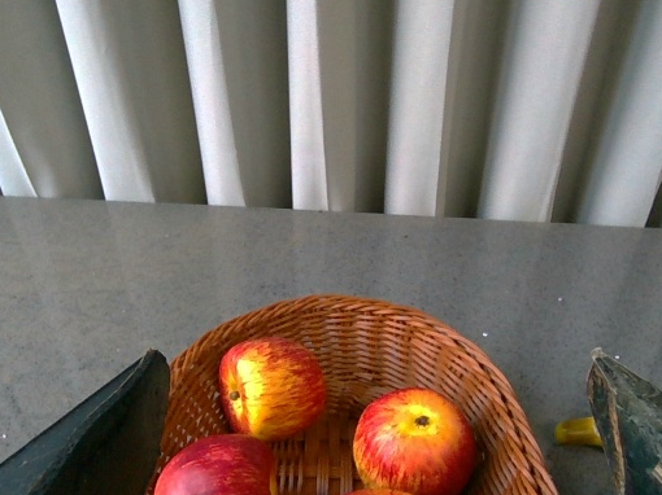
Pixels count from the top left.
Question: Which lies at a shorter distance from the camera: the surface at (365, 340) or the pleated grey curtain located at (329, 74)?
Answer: The surface at (365, 340).

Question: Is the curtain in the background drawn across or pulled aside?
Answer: The curtain is drawn across the background.

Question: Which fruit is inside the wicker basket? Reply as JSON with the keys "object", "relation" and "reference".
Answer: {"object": "apples", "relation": "in", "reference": "wicker basket"}

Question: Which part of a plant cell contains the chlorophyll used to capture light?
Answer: Chlorophyll is found in the chloroplasts.

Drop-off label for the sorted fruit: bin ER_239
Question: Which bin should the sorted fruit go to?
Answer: Bin ER_239

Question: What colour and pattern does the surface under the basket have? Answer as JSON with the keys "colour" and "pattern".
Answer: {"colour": "grey", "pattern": "speckled"}

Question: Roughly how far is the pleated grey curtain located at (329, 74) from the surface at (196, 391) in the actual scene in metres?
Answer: About 0.388 m.

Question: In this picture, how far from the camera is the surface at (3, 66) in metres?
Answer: About 0.610 m.

